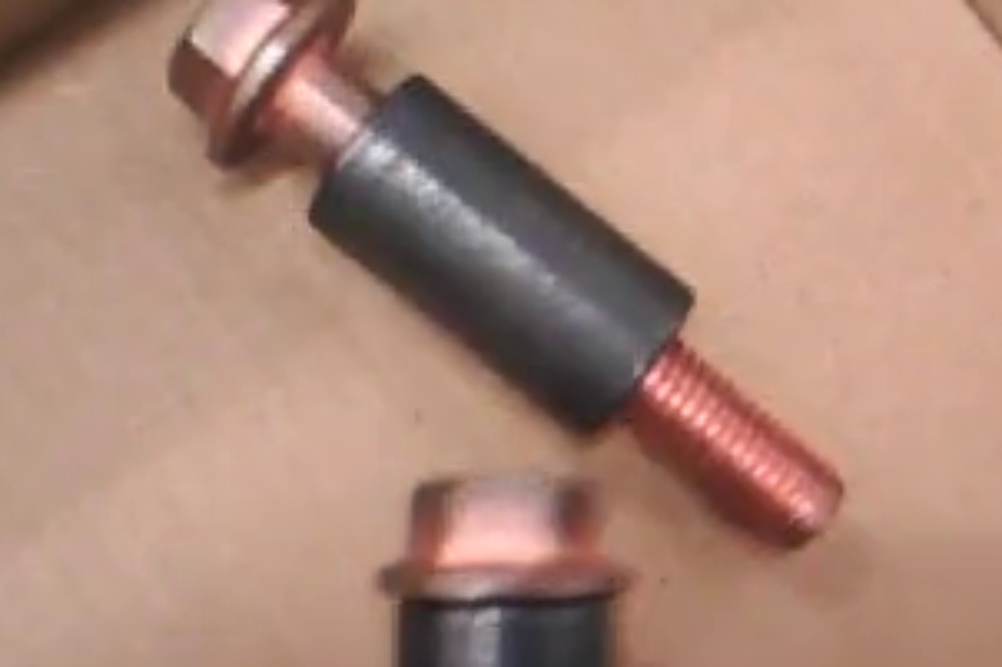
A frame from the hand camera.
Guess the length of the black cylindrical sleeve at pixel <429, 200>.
around 31 mm
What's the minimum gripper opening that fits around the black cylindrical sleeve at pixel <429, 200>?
I'd say 16 mm.
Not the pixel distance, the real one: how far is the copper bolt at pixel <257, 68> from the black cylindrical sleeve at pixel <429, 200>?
I'd say 18 mm.
